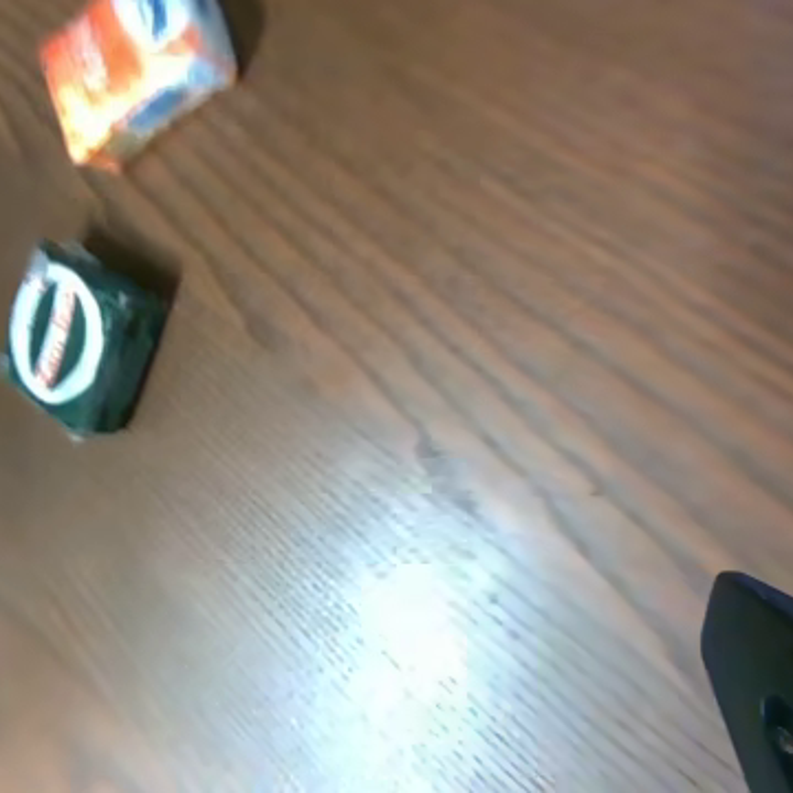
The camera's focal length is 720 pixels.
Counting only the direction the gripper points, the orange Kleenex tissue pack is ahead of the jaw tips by 20.9 centimeters.
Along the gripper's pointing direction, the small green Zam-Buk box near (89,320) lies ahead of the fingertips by 19.4 centimeters.
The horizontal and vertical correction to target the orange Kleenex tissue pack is 6.7 centimeters to the left and 7.3 centimeters up.
